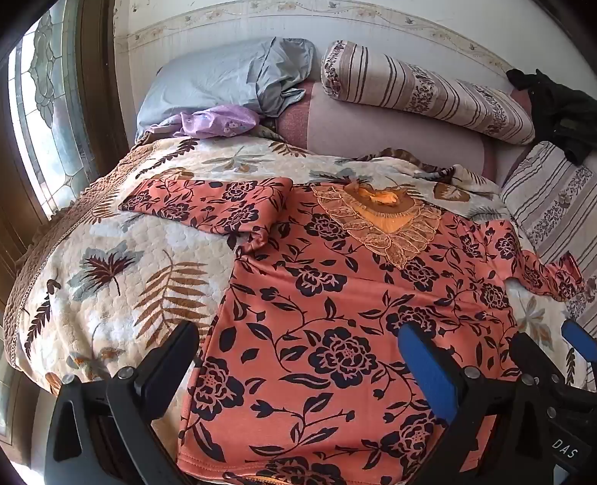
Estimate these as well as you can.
Euclidean distance the orange floral-print fabric blouse at 336,317 to the leaf-patterned quilted bed at 118,260 ... 34.5 cm
the orange floral-print fabric blouse at 336,317 depth value ... 26.5 cm
distant one of pixel 354,204, the leaf-patterned quilted bed at 118,260 ... pixel 354,204
